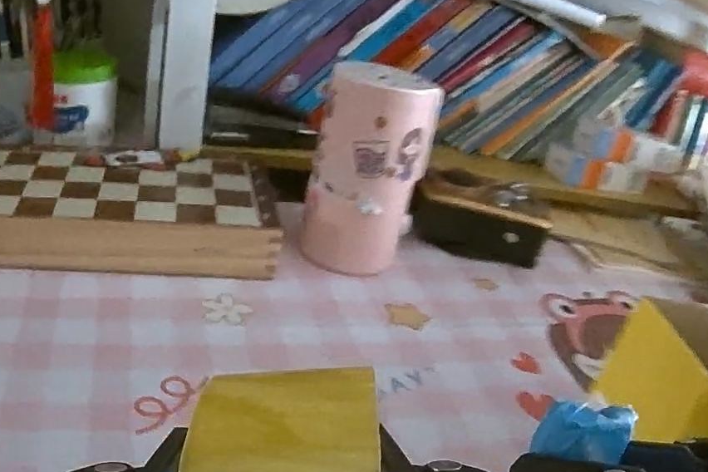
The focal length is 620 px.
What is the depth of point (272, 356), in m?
0.417
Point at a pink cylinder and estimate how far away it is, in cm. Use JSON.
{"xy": [379, 123], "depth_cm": 44.9}
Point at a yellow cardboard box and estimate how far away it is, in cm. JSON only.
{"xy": [697, 371], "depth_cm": 27.3}
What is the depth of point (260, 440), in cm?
11.9
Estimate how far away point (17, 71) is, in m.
0.647
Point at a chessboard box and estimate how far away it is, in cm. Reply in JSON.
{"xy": [5, 236], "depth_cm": 43.3}
